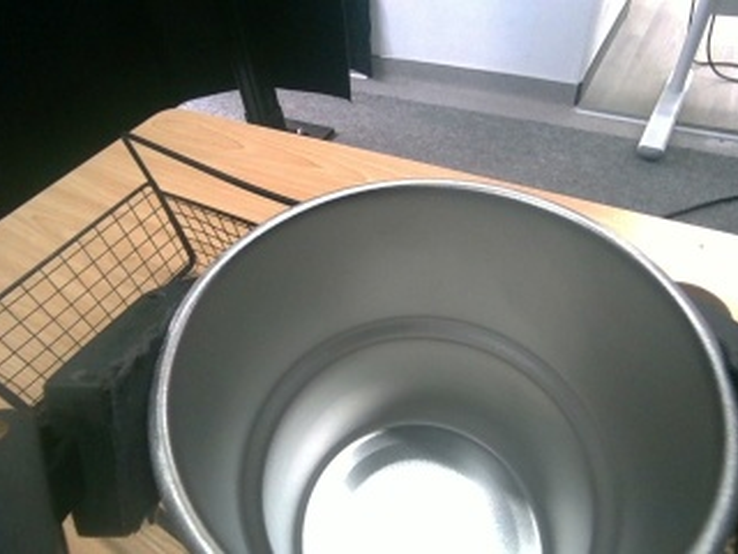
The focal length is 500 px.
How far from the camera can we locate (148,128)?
55.1 cm

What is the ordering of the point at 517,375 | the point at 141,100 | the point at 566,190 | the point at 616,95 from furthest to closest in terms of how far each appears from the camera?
the point at 616,95 > the point at 566,190 > the point at 141,100 > the point at 517,375

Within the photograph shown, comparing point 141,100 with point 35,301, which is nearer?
point 35,301

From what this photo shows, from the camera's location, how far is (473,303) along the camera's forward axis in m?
0.099

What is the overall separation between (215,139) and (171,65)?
0.966 metres

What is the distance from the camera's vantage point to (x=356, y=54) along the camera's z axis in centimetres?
187.7

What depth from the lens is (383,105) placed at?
6.073ft

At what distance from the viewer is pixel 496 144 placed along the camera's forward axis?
1.612 meters

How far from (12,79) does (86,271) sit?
0.882 metres

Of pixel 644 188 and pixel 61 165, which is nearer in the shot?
pixel 61 165

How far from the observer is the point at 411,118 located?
1766 mm

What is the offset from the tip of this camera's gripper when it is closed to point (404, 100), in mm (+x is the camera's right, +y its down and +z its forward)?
(126, -662, 1749)

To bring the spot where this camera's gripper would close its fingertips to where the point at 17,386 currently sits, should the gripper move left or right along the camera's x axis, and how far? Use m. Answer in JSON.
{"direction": "left", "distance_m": 0.240}

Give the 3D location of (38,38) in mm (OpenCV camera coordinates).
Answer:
(-683, -493, 1022)

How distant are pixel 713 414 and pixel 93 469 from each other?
0.271 ft

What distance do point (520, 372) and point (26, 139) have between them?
1265mm

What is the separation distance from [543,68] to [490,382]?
1.790 m

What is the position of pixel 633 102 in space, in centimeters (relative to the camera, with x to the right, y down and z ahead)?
(85.0, -56.0, 160.7)

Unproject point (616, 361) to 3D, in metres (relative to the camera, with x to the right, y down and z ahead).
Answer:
(0.042, 0.014, 0.084)

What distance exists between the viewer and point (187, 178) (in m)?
0.473

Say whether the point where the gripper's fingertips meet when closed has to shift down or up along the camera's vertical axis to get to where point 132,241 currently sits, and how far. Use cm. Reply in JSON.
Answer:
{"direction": "up", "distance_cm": 3.6}

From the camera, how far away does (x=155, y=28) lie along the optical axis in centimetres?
124.3

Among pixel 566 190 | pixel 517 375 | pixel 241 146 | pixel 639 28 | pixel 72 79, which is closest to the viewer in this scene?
pixel 517 375

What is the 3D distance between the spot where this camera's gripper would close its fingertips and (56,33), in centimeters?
126.6

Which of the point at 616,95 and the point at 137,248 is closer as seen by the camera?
the point at 137,248

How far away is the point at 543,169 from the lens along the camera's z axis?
1.495 meters

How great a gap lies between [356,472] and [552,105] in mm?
1829
